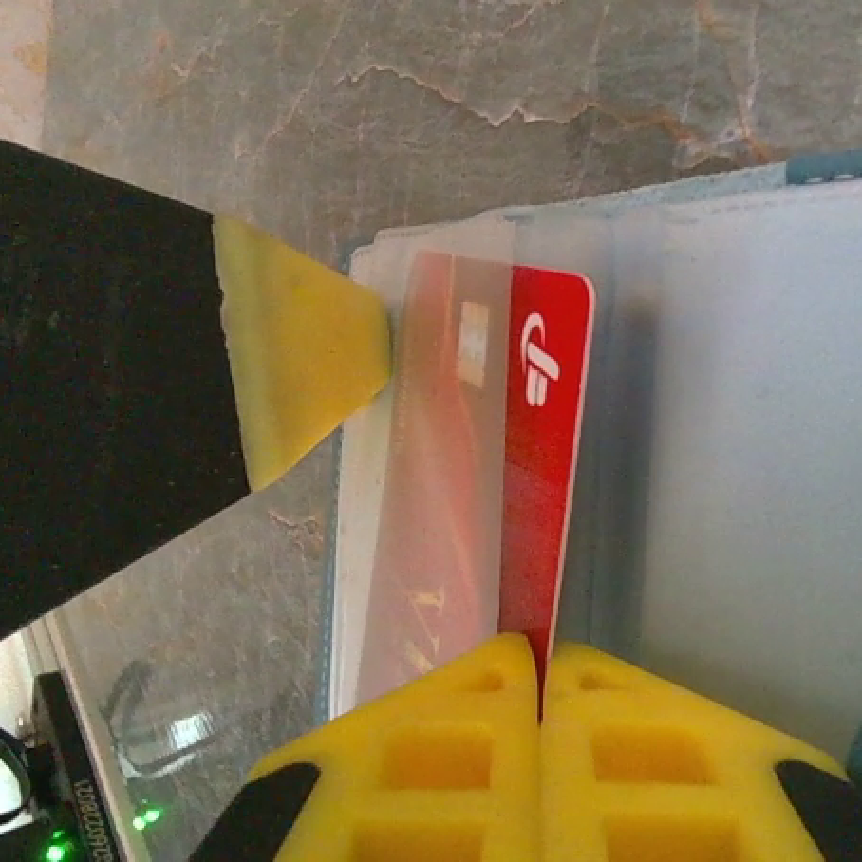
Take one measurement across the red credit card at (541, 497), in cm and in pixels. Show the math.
True size ≈ 4.5 cm
Edges: (534, 653), (553, 272)
Apparent size = sqrt((553 - 534)^2 + (653 - 272)^2) = 381 px
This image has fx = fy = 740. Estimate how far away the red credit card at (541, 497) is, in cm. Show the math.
Distance = focal length * true size / apparent size = 740 * 4.5 / 381 = 8.7 cm
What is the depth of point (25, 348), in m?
0.08
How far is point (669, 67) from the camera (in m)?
0.10
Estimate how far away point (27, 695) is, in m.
0.40
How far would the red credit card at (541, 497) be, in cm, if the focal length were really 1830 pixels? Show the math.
Distance = focal length * true size / apparent size = 1830 * 4.5 / 381 = 21.6 cm
